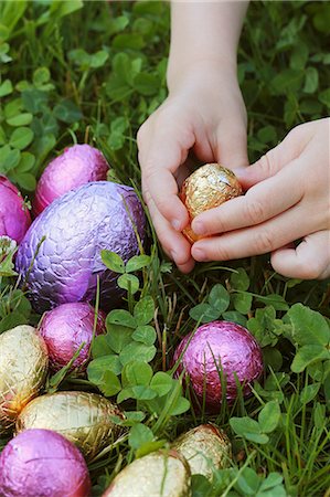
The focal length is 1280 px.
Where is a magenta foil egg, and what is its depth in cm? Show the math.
Position in the image: (81, 245)
Opposite edges: (31, 300), (132, 189)
Span in pixels = √((132 − 31)² + (300 − 189)²) = 150 px
Physical span ≈ 7.6 cm
Depth = focal length × physical span / span in pixels = 1280 × 7.6 / 150 = 64.9 cm
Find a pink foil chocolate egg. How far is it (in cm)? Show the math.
Position in the image: (217, 359)
Opposite edges: (177, 374), (258, 346)
Span in pixels = √((258 − 177)² + (374 − 346)²) = 86 px
Physical span ≈ 4.1 cm
Depth = focal length × physical span / span in pixels = 1280 × 4.1 / 86 = 61.0 cm
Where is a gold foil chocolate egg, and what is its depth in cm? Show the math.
Position in the image: (74, 419)
Opposite edges: (23, 409), (119, 427)
Span in pixels = √((119 − 23)² + (427 − 409)²) = 98 px
Physical span ≈ 4.4 cm
Depth = focal length × physical span / span in pixels = 1280 × 4.4 / 98 = 57.5 cm
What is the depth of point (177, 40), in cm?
76.4
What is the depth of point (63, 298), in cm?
65.0
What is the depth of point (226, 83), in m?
0.724
